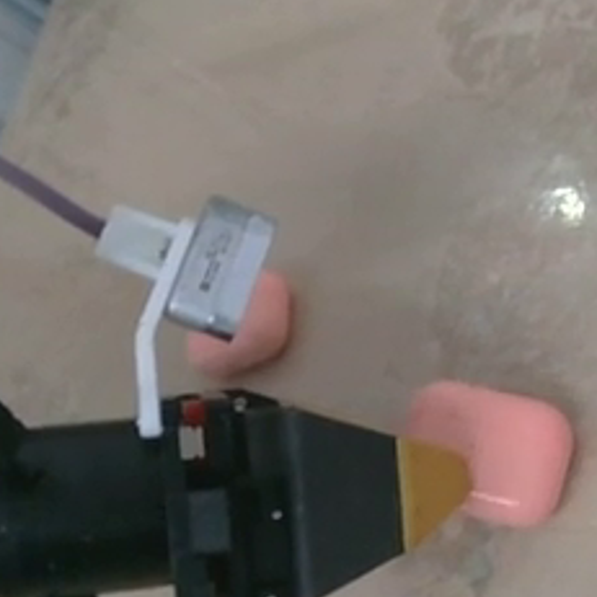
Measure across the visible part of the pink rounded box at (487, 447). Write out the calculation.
Actual size ≈ 4.6 cm
Edges: (473, 516), (500, 390)
Size in the image = √((500 − 473)² + (516 − 390)²) = 129 px
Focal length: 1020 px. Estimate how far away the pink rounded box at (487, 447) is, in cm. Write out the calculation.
Depth = focal length × actual size ÷ size in the image = 1020 × 4.6 ÷ 129 = 36.4 cm
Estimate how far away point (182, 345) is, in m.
0.54
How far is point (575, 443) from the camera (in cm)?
36.0
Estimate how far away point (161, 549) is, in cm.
29.9
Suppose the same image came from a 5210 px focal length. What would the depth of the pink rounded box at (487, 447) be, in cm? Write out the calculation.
Depth = focal length × actual size ÷ size in the image = 5210 × 4.6 ÷ 129 = 185.8 cm
